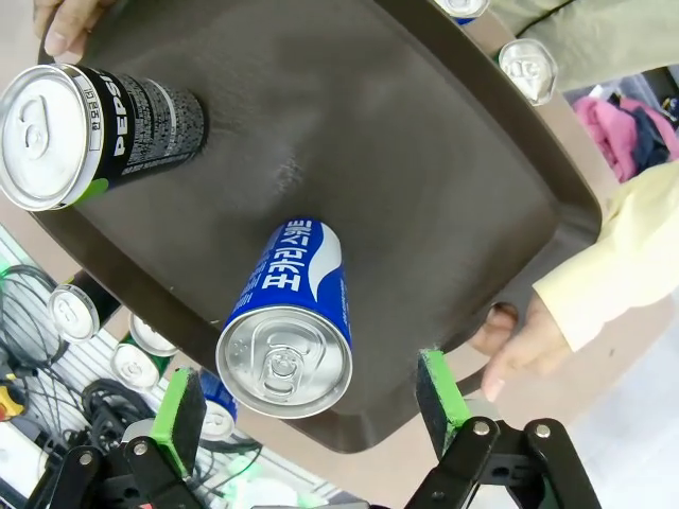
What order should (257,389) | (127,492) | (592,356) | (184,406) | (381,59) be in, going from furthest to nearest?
(592,356), (381,59), (257,389), (184,406), (127,492)

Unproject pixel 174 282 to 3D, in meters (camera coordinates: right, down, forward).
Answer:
(-0.130, 0.016, 0.285)

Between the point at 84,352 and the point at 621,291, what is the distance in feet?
2.704

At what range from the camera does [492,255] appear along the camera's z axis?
0.279 m

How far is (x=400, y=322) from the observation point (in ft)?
0.995

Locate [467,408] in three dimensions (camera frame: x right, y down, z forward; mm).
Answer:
(37, 43, 103)

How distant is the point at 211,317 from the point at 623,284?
313 millimetres

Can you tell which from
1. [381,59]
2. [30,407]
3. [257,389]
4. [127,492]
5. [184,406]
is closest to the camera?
[127,492]

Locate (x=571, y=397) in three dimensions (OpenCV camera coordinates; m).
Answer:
(0.366, 0.212, 0.505)

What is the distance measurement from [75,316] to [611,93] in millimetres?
1587

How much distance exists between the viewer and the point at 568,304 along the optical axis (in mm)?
228

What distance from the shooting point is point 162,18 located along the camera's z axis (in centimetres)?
20.3

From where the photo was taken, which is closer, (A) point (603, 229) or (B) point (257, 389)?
(B) point (257, 389)

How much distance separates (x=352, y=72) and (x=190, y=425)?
217mm

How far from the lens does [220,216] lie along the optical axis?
0.263m

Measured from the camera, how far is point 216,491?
2.345 feet

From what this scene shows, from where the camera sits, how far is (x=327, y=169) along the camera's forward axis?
25.2cm

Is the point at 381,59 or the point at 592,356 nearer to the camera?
the point at 381,59

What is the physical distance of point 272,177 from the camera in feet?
0.830

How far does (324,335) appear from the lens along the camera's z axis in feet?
0.495

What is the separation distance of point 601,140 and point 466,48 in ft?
3.991

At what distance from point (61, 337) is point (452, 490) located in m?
0.783

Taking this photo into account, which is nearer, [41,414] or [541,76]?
[541,76]
